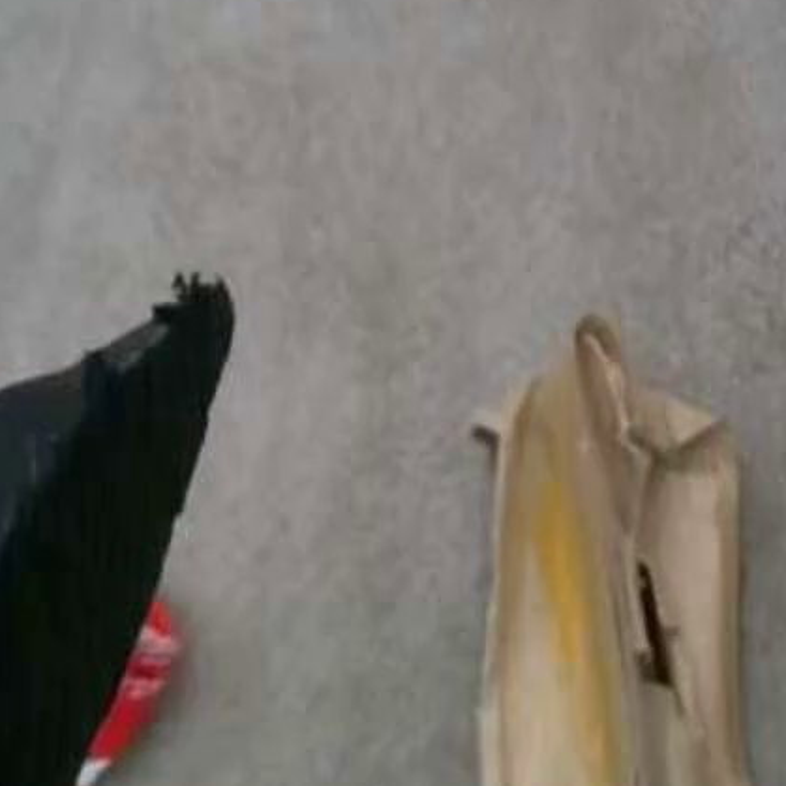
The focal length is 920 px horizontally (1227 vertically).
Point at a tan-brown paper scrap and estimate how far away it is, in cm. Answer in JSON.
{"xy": [616, 634], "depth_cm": 26.1}
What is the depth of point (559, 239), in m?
0.392
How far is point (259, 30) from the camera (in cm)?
49.4
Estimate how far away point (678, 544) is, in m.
0.299
